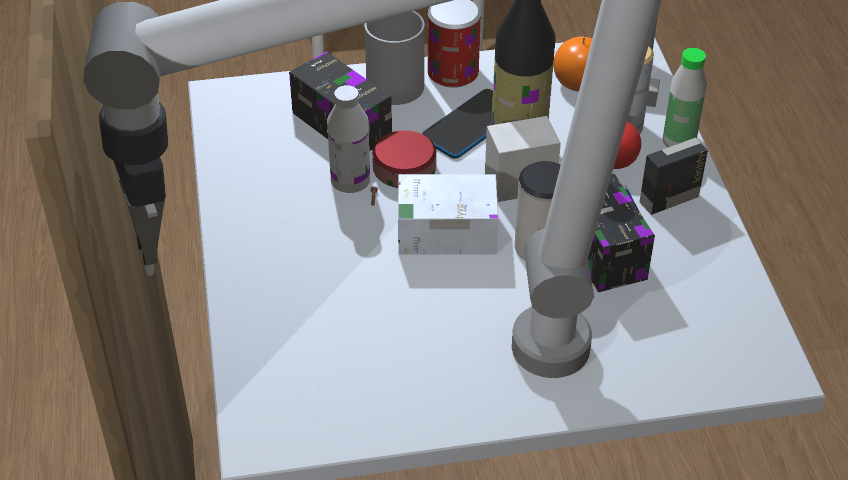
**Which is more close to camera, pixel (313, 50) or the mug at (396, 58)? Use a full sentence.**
Looking at pixel (313, 50) and the mug at (396, 58), the camera sits closer to the mug at (396, 58).

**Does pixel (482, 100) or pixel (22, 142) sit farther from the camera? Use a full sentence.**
Between pixel (482, 100) and pixel (22, 142), the greater distance from the camera belongs to pixel (22, 142).

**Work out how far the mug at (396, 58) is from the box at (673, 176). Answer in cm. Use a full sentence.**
The distance from the mug at (396, 58) to the box at (673, 176) is 41 cm.

